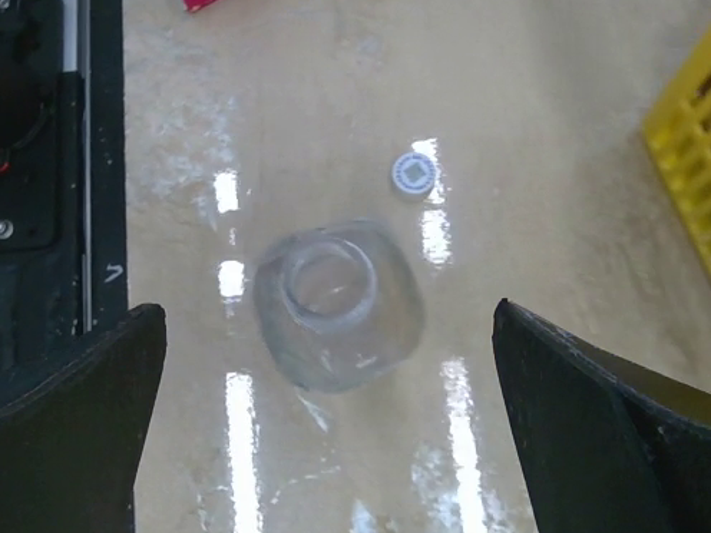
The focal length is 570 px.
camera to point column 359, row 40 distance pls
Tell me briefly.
Somewhere near 39.7 centimeters.
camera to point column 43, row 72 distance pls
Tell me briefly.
Somewhere near 38.9 centimeters.
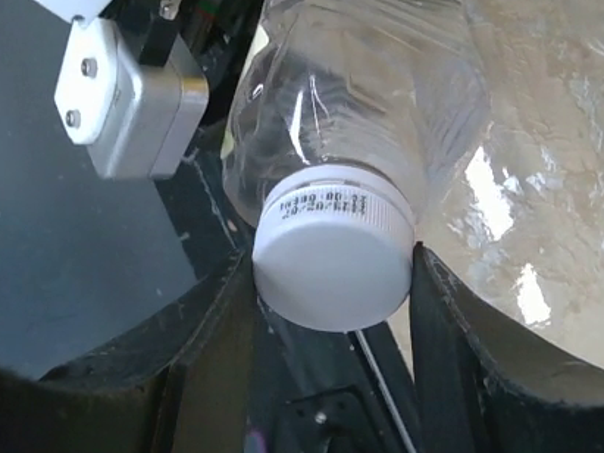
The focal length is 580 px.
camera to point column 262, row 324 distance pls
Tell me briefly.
Somewhere near 47.8 centimeters.
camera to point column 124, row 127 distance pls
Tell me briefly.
Somewhere near 16.5 centimeters.
